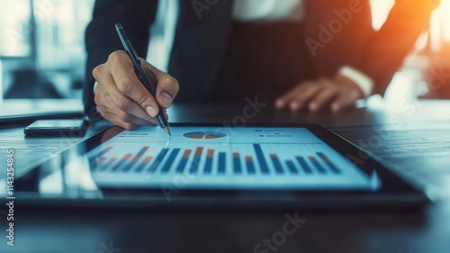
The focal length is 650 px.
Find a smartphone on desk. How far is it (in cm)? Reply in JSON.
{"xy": [58, 128], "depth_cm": 65.5}
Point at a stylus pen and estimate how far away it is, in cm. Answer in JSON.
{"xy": [142, 74], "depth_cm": 67.0}
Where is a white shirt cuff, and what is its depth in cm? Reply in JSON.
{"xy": [358, 79], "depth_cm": 103.3}
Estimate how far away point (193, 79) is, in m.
1.158
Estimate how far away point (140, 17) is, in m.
0.982
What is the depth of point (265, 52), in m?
1.207
